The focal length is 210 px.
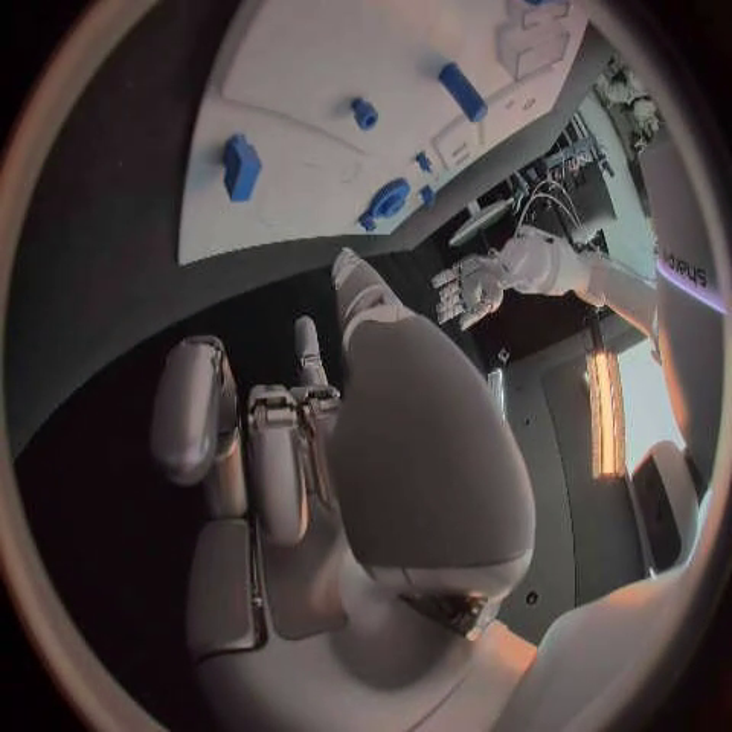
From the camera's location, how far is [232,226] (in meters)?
0.130

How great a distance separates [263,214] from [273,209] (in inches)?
0.39

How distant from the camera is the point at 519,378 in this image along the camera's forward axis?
2168 mm

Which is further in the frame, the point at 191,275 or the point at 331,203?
the point at 331,203

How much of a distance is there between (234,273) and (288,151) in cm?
12.8

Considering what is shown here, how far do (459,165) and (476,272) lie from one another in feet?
0.559

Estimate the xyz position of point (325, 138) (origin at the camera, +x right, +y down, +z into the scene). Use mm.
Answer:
(-24, -130, 111)

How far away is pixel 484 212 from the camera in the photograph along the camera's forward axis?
1142 millimetres

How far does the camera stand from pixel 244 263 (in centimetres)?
19.0

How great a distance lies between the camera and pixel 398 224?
1.290ft

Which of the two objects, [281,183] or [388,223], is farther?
[388,223]

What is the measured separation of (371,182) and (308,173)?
0.303 ft

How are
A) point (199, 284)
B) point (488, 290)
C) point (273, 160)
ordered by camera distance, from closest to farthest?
point (273, 160) < point (199, 284) < point (488, 290)

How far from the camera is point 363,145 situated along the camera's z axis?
0.137m

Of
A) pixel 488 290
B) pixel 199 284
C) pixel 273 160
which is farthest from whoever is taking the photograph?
pixel 488 290

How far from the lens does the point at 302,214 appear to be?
0.180 m

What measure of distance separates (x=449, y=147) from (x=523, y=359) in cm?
301.1

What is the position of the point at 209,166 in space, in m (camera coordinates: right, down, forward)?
(-0.084, -0.089, 0.076)

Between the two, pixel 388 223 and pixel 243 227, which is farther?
pixel 388 223

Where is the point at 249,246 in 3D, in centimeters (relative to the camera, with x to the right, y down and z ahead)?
(-10.5, -9.1, 16.7)

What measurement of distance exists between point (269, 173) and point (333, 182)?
0.237 ft

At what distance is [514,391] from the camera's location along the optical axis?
2.116 metres

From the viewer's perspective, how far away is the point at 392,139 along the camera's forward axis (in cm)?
14.5
